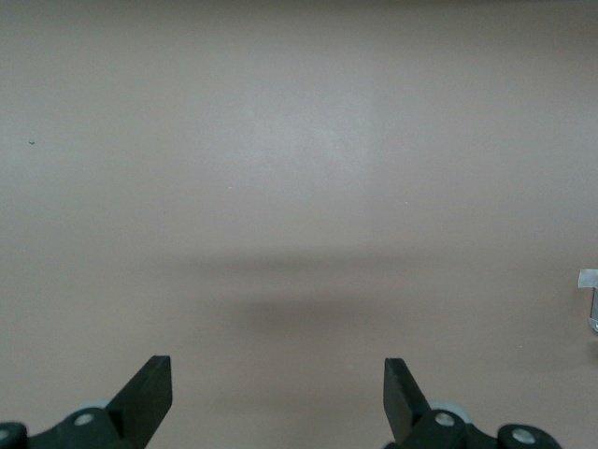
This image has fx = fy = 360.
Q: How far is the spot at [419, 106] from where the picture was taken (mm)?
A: Depth: 551 millimetres.
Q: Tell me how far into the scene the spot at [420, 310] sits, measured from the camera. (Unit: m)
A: 0.586 metres from the camera.
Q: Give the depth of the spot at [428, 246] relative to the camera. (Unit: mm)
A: Roughly 575 millimetres from the viewpoint.
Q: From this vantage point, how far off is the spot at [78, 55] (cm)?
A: Somewhere near 54.2 centimetres.
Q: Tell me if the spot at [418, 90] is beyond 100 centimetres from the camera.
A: No
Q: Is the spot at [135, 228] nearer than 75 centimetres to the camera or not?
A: Yes
